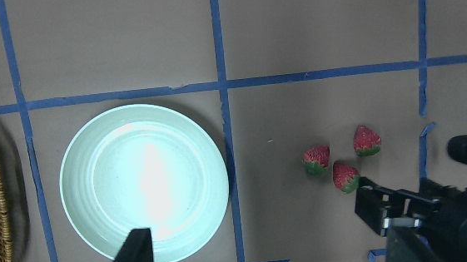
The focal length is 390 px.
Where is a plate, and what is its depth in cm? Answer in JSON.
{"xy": [142, 167], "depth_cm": 46.9}
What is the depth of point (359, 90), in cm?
46.4
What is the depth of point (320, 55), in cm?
45.5
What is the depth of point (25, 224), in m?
0.485
